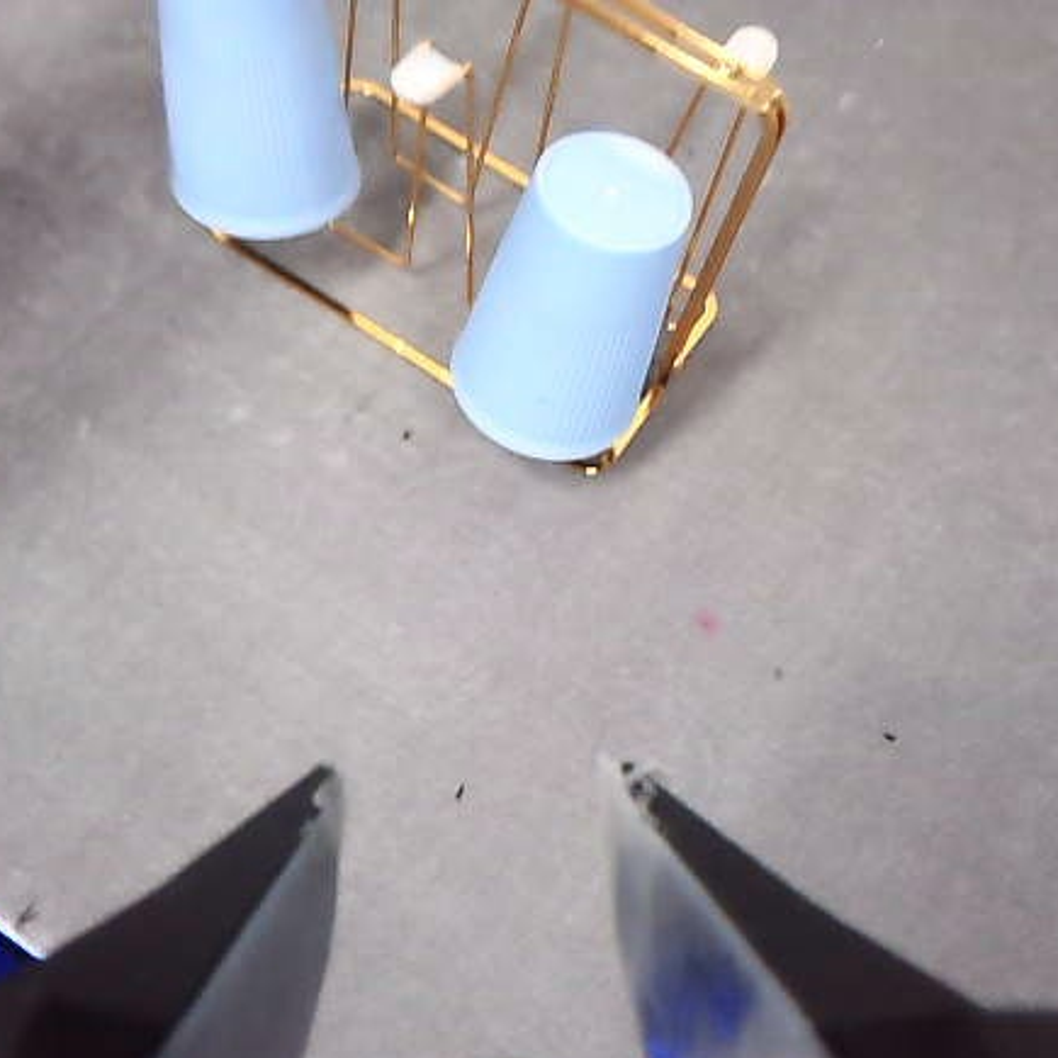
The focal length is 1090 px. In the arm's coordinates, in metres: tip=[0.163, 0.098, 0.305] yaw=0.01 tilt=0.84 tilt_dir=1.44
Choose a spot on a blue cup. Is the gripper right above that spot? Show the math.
Blue cup: pixel (266, 169)
Going straight down, the gripper lands at: (356, 1010)
Gap right in the image: about -0.060 m
Gap up in the image: about 0.305 m
Image right, in the arm's axes = (cos(yaw), sin(yaw)) = (cos(0.01), sin(0.01)) = (1.000, 0.010)
Image up, in the arm's axes = (-sin(yaw), cos(yaw)) = (-0.010, 1.000)
Move = gap right * image right + gap up * image up = -0.060 * (1.000, 0.010) + 0.305 * (-0.010, 1.000) = (-0.063, 0.304) m
Target = tip + move = (0.163, 0.098) + (-0.063, 0.304) = (0.100, 0.402) m
Length of the move = sqrt((-0.063)^2 + 0.304^2) = 0.310 m
Lined up (within 0.02 m)? 0.310 >= 0.02, so no
